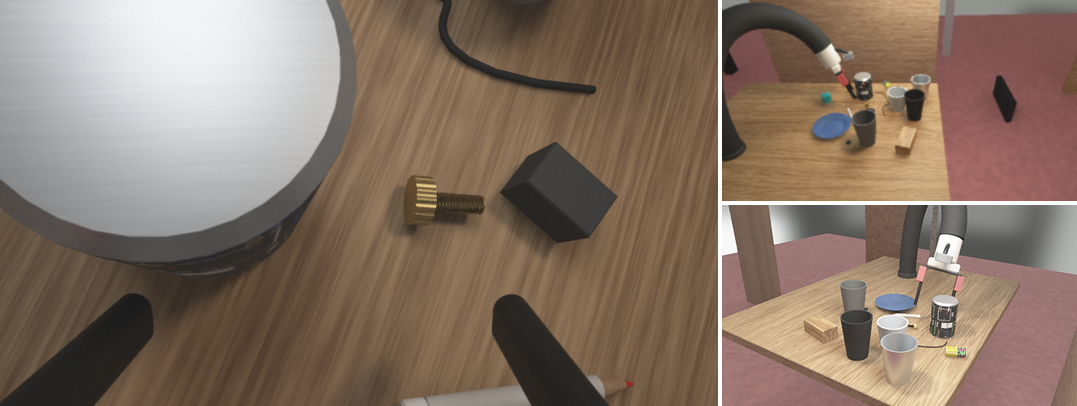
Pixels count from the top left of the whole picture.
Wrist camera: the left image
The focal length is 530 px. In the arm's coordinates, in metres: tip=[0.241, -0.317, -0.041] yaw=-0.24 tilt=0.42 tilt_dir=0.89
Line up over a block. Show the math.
Block: pixel (558, 194)
Where the gripper would land: (305, 313)
Offset right in the image ≈ 0.094 m
Offset up in the image ≈ 0.046 m
Image right, in the arm's axes = (cos(yaw), sin(yaw)) = (cos(-0.24), sin(-0.24)) = (0.971, -0.238)
Image up, in the arm's axes = (-sin(yaw), cos(yaw)) = (0.238, 0.971)
Move = offset right * image right + offset up * image up = 0.094 * (0.971, -0.238) + 0.046 * (0.238, 0.971) = (0.102, 0.022) m
Goal = tip + move = (0.241, -0.317) + (0.102, 0.022) = (0.343, -0.295) m
Length of the move = sqrt(0.102^2 + 0.022^2) = 0.104 m
Lined up before the move (within 0.02 m)? 0.104 >= 0.02, so no
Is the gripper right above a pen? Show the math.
Pen: pixel (506, 395)
Where the gripper would land: (305, 313)
Offset right in the image ≈ 0.075 m
Offset up in the image ≈ -0.030 m
Image right, in the arm's axes = (cos(yaw), sin(yaw)) = (cos(-0.24), sin(-0.24)) = (0.971, -0.238)
Image up, in the arm's axes = (-sin(yaw), cos(yaw)) = (0.238, 0.971)
Move = offset right * image right + offset up * image up = 0.075 * (0.971, -0.238) + (-0.030) * (0.238, 0.971) = (0.066, -0.047) m
Goal = tip + move = (0.241, -0.317) + (0.066, -0.047) = (0.307, -0.364) m
Length of the move = sqrt(0.066^2 + (-0.047)^2) = 0.081 m
Lined up (within 0.02 m)? 0.081 >= 0.02, so no
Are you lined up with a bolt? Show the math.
Bolt: pixel (430, 201)
Where the gripper would land: (305, 313)
Offset right in the image ≈ 0.043 m
Offset up in the image ≈ 0.042 m
Image right, in the arm's axes = (cos(yaw), sin(yaw)) = (cos(-0.24), sin(-0.24)) = (0.971, -0.238)
Image up, in the arm's axes = (-sin(yaw), cos(yaw)) = (0.238, 0.971)
Move = offset right * image right + offset up * image up = 0.043 * (0.971, -0.238) + 0.042 * (0.238, 0.971) = (0.052, 0.031) m
Goal = tip + move = (0.241, -0.317) + (0.052, 0.031) = (0.293, -0.286) m
Length of the move = sqrt(0.052^2 + 0.031^2) = 0.061 m
Lined up (within 0.02 m)? 0.061 >= 0.02, so no
